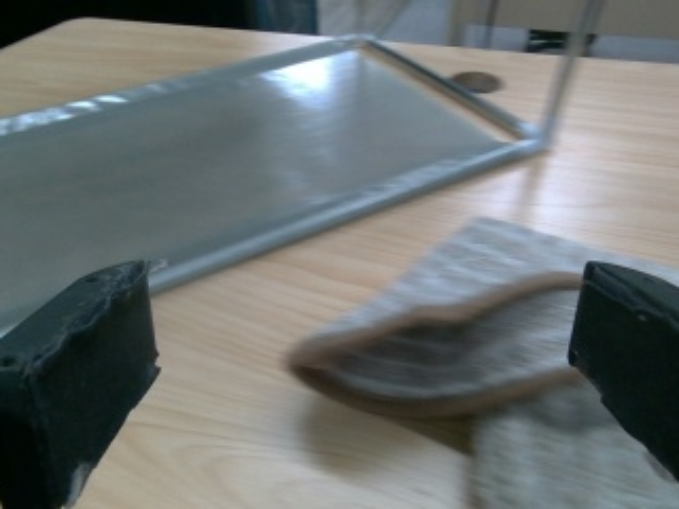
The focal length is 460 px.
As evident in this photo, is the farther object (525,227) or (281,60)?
(281,60)

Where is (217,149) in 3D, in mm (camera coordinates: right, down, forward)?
(-96, -82, 357)

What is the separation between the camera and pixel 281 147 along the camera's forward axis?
1.176 ft

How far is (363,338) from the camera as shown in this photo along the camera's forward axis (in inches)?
7.75

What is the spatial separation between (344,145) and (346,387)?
214 mm

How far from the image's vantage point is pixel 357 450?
185 mm

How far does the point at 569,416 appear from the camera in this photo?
0.193m

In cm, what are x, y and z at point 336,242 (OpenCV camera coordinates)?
(-0.2, -0.7, 27.6)

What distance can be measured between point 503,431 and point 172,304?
172 mm

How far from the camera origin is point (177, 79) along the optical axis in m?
0.456

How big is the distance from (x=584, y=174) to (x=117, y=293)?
32.3 centimetres

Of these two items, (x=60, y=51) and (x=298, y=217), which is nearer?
(x=298, y=217)

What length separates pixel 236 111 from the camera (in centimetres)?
40.4

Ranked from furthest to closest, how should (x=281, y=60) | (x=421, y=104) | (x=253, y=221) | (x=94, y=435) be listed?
(x=281, y=60) → (x=421, y=104) → (x=253, y=221) → (x=94, y=435)

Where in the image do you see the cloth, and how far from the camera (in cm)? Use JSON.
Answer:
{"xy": [467, 327], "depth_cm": 20.4}

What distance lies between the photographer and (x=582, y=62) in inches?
17.97

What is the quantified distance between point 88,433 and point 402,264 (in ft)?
0.685

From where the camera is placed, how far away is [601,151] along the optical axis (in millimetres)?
338
